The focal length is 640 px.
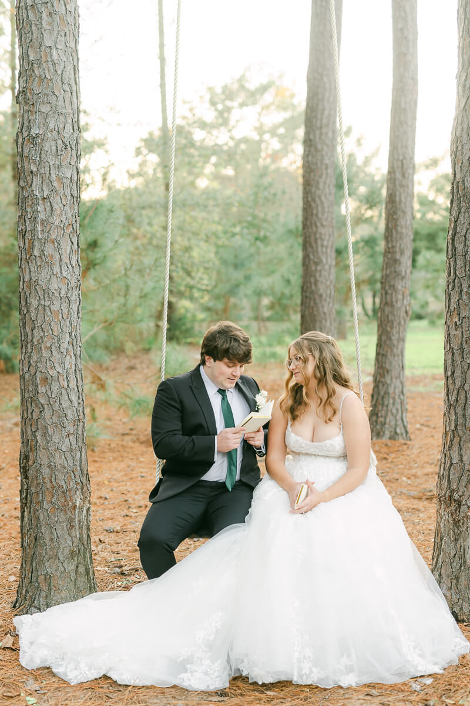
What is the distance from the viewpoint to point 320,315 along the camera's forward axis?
6902 mm

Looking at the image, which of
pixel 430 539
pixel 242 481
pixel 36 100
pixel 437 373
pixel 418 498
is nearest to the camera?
pixel 36 100

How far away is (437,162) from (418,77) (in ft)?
18.7

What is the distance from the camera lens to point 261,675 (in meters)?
2.51

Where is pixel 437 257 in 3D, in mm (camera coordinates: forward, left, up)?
(11953, -3788, 1787)

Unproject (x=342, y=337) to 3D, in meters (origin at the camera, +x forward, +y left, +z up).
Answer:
(14.94, -2.52, 0.36)

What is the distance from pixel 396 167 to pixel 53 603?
19.1 ft

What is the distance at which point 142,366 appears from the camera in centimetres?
1255

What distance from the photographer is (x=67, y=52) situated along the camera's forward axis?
2.99 m

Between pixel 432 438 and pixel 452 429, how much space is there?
15.3ft

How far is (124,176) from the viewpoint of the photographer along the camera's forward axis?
9.35 m

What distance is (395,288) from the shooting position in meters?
7.16

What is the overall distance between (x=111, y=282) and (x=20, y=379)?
5.00 m

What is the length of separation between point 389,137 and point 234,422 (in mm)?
4925

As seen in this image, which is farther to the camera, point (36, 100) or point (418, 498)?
point (418, 498)

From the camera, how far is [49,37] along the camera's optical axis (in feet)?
9.66

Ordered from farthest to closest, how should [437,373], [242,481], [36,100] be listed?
[437,373]
[242,481]
[36,100]

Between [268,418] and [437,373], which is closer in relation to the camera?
[268,418]

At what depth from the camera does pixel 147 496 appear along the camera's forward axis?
571 cm

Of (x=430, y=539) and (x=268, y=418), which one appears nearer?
(x=268, y=418)

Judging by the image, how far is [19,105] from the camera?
119 inches

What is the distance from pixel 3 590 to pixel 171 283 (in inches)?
336

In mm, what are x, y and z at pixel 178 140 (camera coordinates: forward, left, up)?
(12000, 1065, 3979)
